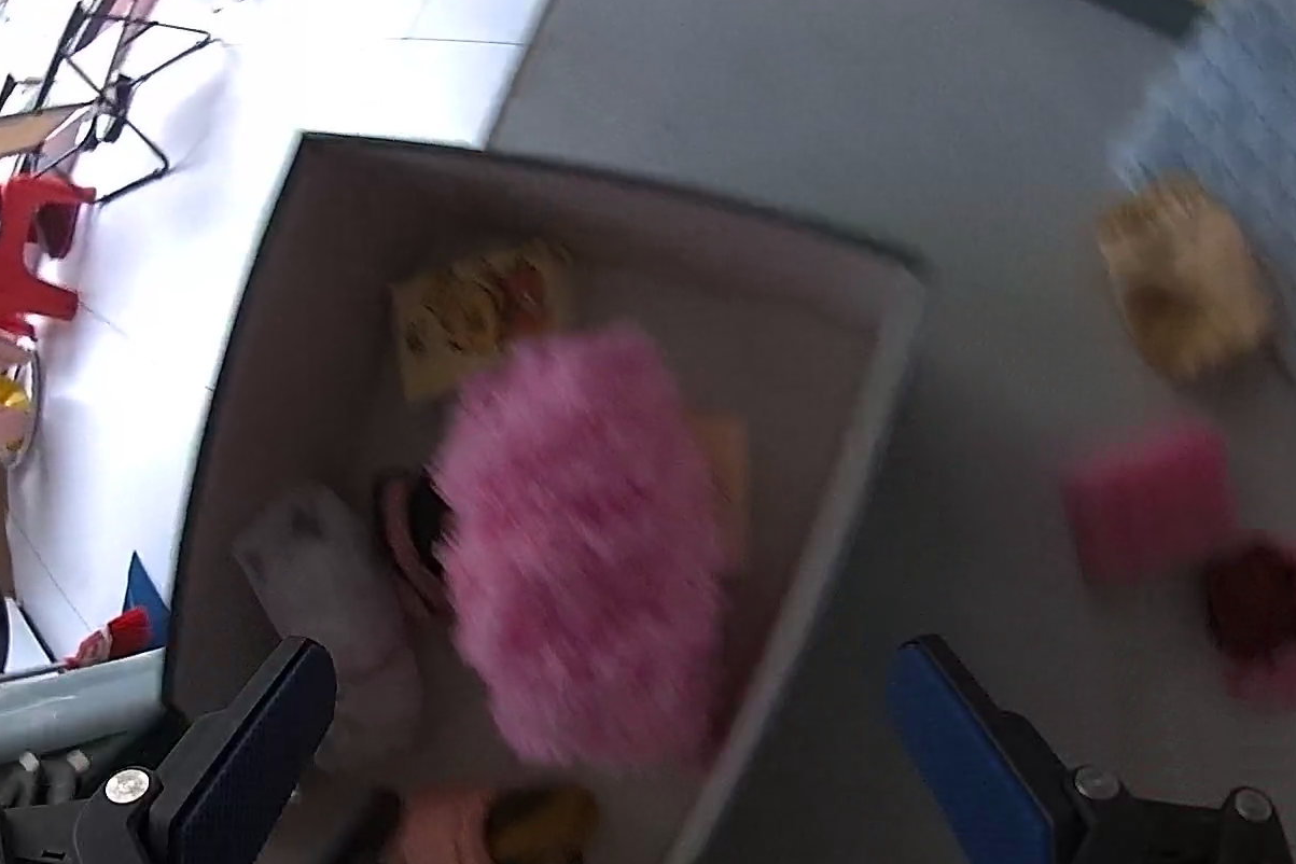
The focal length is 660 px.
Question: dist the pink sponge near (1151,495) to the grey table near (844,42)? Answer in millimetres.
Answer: roughly 219 millimetres

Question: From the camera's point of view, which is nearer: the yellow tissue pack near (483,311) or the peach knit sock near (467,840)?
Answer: the peach knit sock

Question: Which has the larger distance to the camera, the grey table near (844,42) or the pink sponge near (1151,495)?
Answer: the grey table

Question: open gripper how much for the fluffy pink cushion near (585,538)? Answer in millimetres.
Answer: roughly 82 millimetres

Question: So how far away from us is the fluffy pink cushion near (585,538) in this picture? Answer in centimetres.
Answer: roughly 17.5 centimetres

